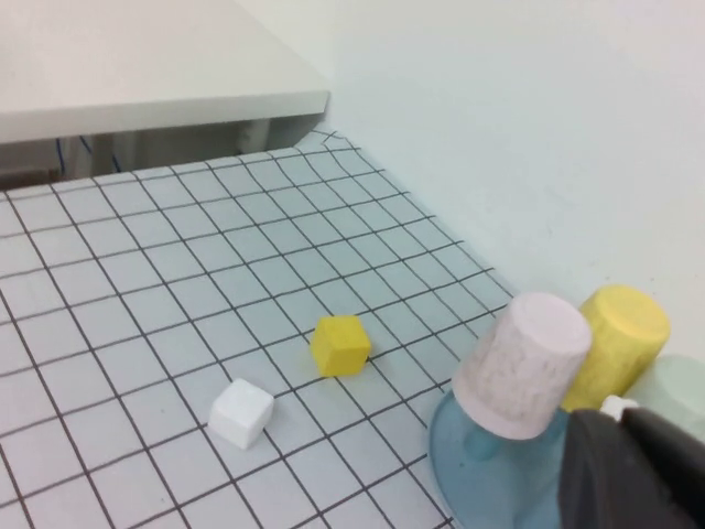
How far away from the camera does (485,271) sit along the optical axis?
0.700m

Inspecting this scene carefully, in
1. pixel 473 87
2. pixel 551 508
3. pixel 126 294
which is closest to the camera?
pixel 551 508

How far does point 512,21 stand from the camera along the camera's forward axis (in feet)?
2.048

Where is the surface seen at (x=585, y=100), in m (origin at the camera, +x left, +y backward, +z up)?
(-0.210, -0.584, 0.150)

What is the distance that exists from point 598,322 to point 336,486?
0.216 meters

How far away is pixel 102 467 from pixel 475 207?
44.7 cm

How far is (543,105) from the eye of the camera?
0.617 meters

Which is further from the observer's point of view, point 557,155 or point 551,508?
point 557,155

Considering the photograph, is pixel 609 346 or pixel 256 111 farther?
pixel 256 111

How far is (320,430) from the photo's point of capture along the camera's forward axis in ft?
1.640

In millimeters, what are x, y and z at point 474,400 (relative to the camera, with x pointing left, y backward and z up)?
(-90, -461, -89)

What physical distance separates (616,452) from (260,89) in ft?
2.436

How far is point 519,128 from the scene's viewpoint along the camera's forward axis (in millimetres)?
643

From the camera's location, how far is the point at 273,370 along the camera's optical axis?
527 mm

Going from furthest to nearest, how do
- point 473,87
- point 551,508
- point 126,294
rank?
point 473,87
point 126,294
point 551,508

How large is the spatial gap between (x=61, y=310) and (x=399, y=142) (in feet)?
1.385

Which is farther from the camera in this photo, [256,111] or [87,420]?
[256,111]

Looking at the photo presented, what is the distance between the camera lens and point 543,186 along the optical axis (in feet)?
2.089

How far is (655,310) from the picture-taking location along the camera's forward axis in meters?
0.483

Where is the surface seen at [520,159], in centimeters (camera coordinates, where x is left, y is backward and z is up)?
(-17.1, -65.0, 11.0)

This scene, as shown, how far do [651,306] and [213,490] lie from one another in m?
0.333

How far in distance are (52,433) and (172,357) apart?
0.330ft

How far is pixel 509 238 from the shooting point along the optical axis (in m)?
0.682
